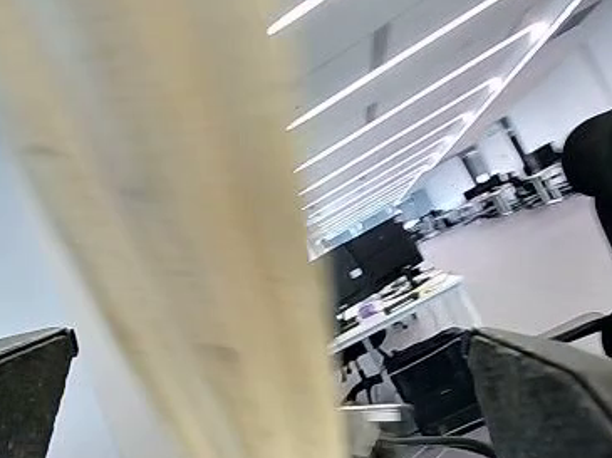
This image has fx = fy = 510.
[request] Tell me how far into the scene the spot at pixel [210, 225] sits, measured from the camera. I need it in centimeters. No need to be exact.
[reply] 9
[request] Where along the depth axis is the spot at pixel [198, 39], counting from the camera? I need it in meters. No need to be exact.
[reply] 0.08
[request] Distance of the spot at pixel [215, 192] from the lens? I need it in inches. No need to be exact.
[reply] 3
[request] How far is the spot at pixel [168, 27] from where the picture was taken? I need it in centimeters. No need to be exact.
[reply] 8
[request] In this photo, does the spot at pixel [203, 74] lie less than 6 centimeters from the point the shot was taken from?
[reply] No
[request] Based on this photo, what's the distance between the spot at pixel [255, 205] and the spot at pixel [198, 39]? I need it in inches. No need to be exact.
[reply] 1
